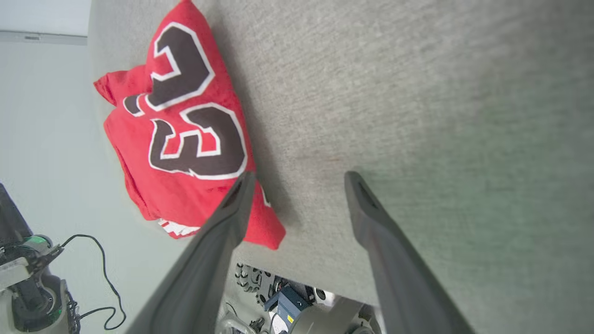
Prompt: Determine whether the spot at pixel x=338, y=194 is positioned at a distance of less than 70 millimetres from the camera. Answer yes or no.
Response: No

Prompt: The spot at pixel x=388, y=109 is less than 60 millimetres from camera, true? Answer yes or no.
Response: No

Prompt: For this image, determine the depth of the spot at pixel x=142, y=115. Answer in mm.
Response: 153

Prompt: Determine whether the spot at pixel x=352, y=52 is located at a distance greater than 36 millimetres from the camera. Answer yes or no.
Response: Yes

Prompt: Compare the depth of the spot at pixel x=407, y=29 and the spot at pixel x=120, y=50. Which is farther?
Response: spot at pixel x=120, y=50

